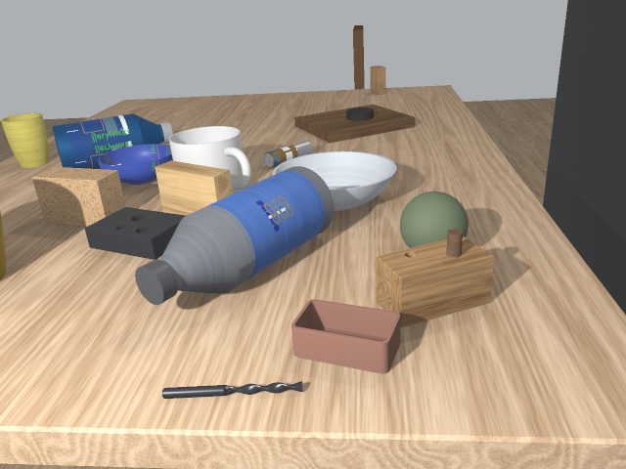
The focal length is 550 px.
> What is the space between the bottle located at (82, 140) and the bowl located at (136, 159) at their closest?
0.5 inches
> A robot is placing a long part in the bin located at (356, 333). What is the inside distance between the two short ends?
2.4 inches
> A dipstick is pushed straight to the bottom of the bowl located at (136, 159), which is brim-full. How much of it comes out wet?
1.3 inches
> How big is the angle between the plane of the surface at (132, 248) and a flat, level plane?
90°
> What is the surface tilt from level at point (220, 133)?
89°
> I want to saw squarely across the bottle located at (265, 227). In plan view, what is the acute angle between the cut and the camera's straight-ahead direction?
54°
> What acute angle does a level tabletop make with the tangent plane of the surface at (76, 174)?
1°
